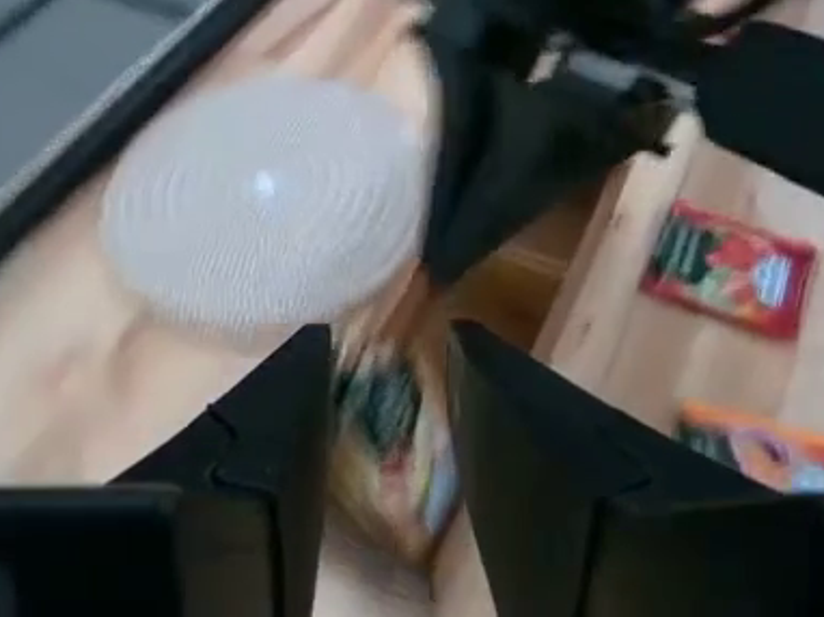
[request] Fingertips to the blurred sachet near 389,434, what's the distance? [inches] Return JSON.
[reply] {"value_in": 6.4}
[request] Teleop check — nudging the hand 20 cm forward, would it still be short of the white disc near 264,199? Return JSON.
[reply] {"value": true}
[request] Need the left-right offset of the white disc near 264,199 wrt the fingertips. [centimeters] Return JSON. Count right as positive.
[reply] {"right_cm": -5.0}
